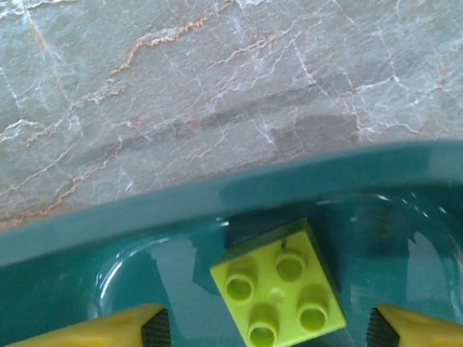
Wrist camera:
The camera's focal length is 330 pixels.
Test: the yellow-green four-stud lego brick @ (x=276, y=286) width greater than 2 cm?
Yep.
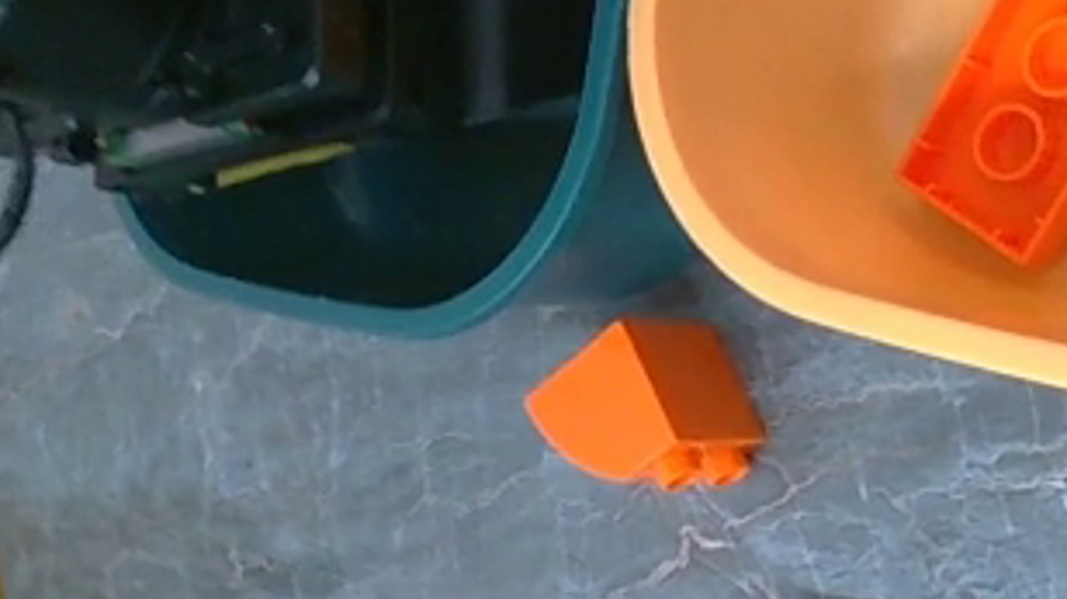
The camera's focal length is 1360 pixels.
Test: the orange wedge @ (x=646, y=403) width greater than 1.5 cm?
Yep.
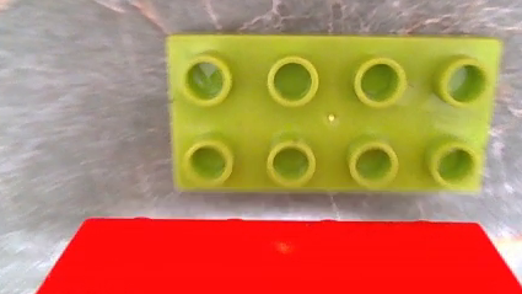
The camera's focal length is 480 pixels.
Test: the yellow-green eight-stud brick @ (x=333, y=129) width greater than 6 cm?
Nope.
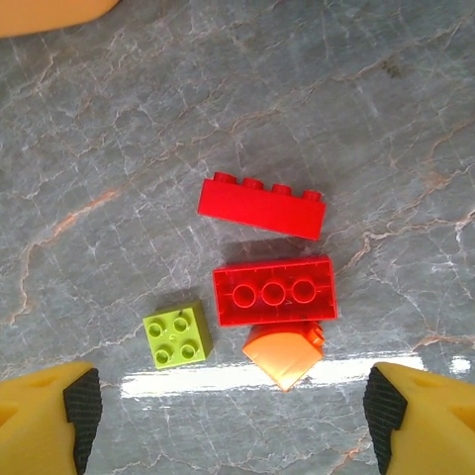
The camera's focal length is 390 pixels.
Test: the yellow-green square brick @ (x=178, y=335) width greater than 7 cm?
Nope.
